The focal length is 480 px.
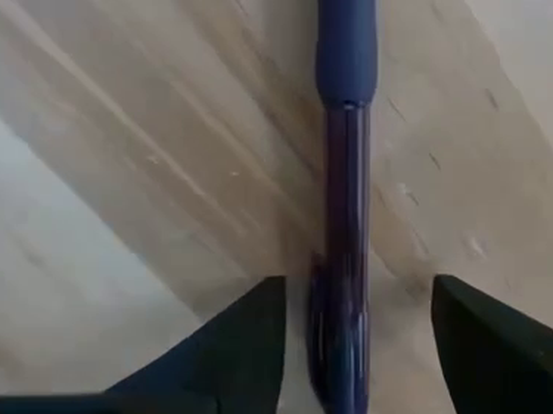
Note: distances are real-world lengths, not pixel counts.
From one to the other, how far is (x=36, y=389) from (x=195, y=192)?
2.82 inches

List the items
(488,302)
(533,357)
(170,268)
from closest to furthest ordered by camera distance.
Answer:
(533,357)
(488,302)
(170,268)

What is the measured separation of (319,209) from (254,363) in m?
0.043

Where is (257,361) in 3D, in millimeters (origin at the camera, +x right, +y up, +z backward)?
(-3, -24, -74)

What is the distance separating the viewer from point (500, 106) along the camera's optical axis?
3.74 inches

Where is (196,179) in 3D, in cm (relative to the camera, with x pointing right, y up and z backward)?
(-1.7, 0.6, -10.6)

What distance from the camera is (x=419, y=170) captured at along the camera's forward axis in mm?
101

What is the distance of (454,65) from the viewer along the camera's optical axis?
0.305 feet

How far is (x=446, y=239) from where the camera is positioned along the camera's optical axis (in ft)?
0.348

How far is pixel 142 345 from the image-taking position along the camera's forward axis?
0.400ft

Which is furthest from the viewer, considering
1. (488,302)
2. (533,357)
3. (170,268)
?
(170,268)

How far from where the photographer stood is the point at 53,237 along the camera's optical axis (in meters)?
0.113

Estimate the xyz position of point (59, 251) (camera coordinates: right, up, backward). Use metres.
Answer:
(-0.049, -0.010, -0.115)

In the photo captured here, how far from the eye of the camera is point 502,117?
96mm

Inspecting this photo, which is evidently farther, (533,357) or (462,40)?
(462,40)

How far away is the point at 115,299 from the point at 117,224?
0.020 metres

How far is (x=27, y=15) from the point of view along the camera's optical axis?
97 mm

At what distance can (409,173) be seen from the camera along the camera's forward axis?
0.333ft

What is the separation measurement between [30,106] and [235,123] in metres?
0.042

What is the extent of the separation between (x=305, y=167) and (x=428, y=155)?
0.026 metres

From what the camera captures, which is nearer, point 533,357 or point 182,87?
point 533,357

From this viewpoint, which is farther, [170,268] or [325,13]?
[170,268]

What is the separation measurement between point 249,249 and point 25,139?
0.173 feet
